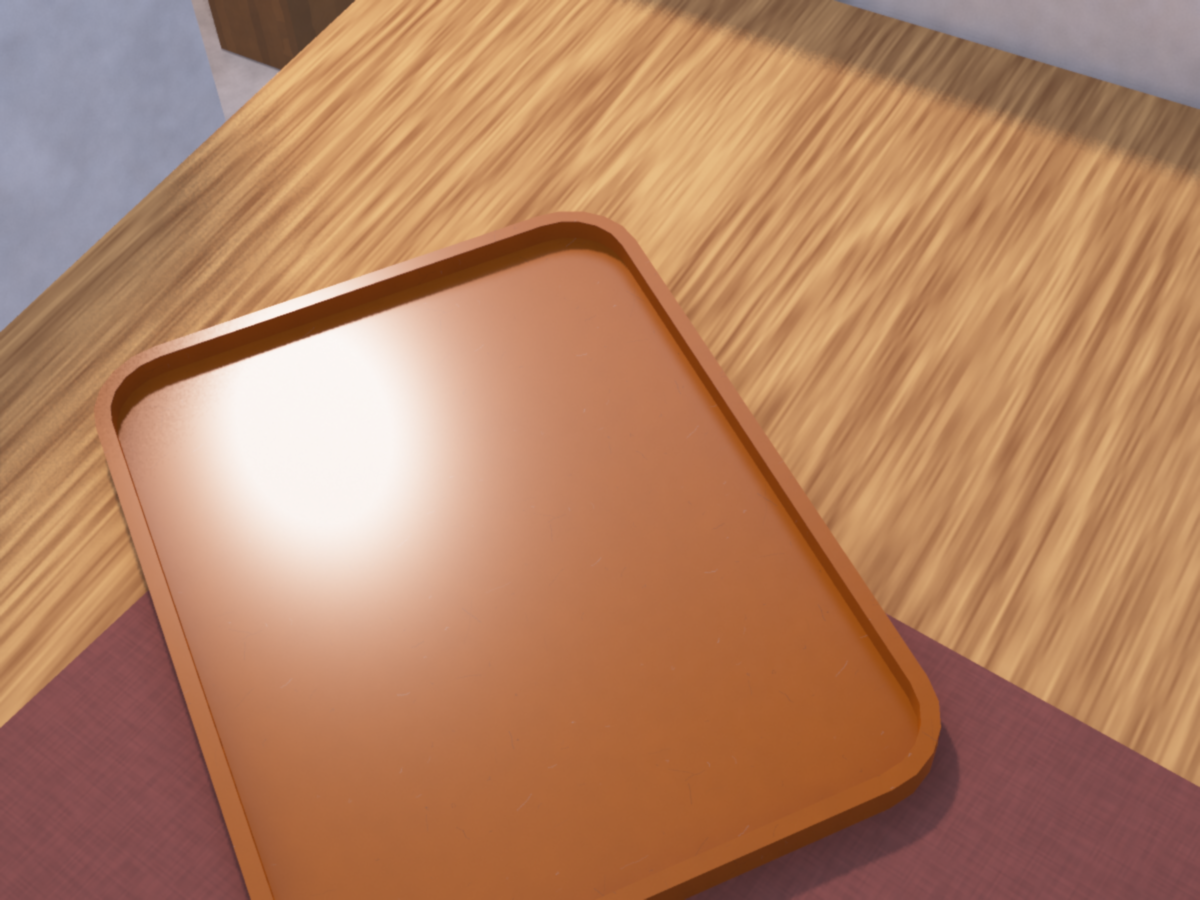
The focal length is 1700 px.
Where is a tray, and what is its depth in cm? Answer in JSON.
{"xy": [502, 587], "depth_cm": 55.3}
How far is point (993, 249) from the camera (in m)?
0.645
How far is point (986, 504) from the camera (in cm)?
56.9
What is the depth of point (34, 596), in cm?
56.6
